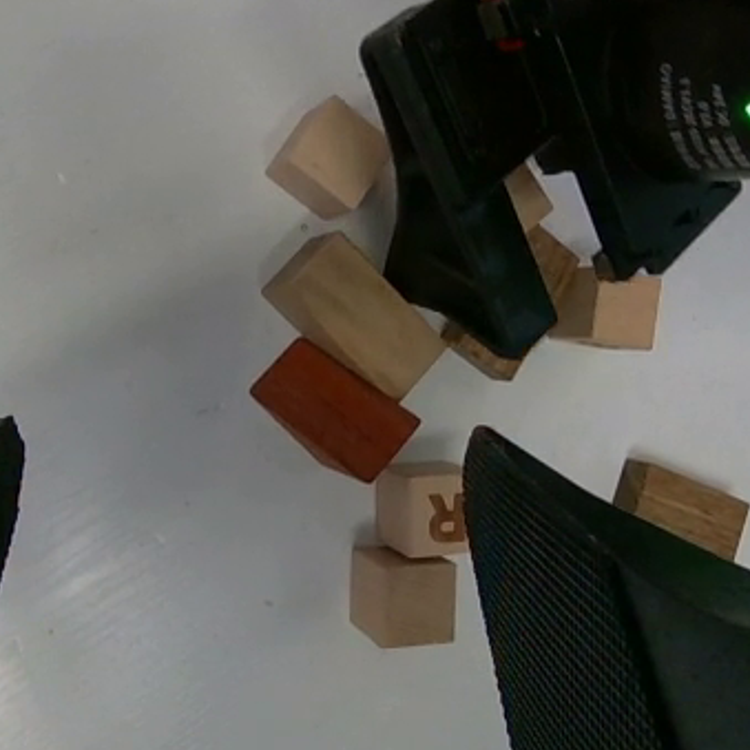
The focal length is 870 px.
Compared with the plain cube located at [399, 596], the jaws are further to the left in the image.
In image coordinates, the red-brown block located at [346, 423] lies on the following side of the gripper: right.
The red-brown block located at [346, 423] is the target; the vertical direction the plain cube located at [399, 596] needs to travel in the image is up.
